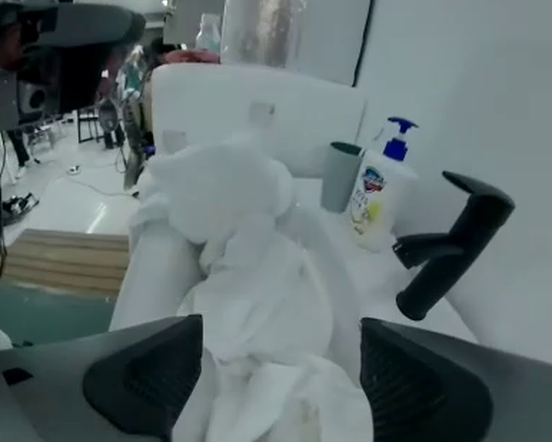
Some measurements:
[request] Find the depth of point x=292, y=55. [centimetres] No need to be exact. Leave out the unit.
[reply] 46
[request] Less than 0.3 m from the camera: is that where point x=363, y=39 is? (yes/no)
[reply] No
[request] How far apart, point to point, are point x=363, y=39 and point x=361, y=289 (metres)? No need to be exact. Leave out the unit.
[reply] 0.62
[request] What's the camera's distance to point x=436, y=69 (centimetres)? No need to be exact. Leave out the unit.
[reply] 27
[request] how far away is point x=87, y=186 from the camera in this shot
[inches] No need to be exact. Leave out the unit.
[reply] 80
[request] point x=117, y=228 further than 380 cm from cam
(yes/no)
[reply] No
